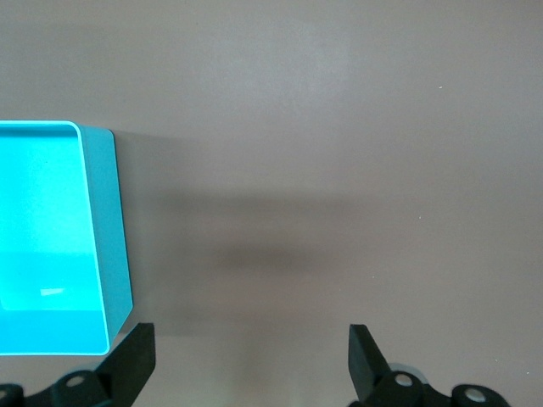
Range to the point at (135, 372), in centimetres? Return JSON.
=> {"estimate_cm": 13.0}
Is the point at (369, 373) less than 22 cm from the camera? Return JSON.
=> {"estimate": true}
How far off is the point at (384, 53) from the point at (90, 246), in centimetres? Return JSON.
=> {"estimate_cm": 53.6}
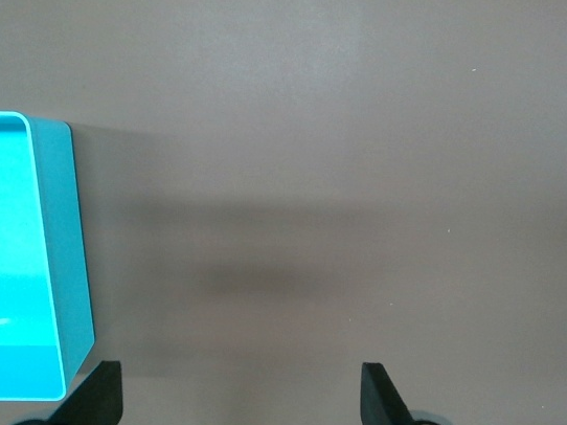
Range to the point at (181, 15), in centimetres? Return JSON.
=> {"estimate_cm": 45.3}
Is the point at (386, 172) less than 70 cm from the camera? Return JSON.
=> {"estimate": true}
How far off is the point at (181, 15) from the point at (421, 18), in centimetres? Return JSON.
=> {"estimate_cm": 27.0}
